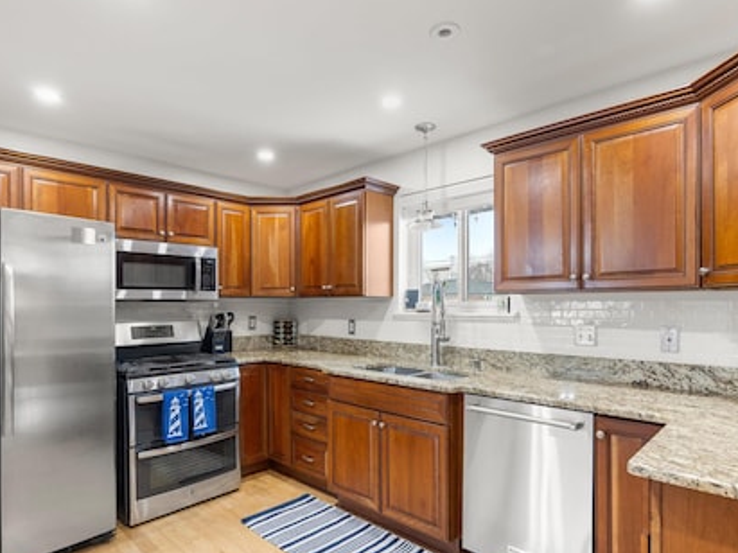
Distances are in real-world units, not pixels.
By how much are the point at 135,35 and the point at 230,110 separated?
0.84m

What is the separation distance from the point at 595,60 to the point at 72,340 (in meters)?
3.05

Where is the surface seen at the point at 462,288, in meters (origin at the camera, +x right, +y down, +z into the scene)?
(0.66, 0.09, 3.37)

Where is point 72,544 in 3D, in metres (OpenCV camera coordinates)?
(-1.59, 1.44, 2.40)

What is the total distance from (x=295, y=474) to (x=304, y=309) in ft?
5.09

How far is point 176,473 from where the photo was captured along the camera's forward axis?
293cm

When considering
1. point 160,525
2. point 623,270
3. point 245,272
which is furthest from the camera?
point 245,272

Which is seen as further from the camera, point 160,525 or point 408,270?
point 408,270

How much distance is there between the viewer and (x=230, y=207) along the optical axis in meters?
3.92

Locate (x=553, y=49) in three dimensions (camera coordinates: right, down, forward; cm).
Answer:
(86, -107, 227)

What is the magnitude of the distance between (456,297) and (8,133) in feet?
10.7

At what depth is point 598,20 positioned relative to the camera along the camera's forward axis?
80.7 inches

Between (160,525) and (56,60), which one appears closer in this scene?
(56,60)

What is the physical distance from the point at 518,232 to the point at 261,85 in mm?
1626

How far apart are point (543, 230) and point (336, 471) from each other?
1935mm

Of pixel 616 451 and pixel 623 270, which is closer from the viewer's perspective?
pixel 616 451

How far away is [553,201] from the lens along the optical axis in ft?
8.17

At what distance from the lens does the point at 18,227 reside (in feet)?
7.49

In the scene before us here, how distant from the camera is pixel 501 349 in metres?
3.04

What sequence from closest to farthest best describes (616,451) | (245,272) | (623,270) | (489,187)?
(616,451) → (623,270) → (489,187) → (245,272)

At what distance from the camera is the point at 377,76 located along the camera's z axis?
2501mm

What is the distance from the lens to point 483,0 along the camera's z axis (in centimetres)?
190

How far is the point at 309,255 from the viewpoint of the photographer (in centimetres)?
397
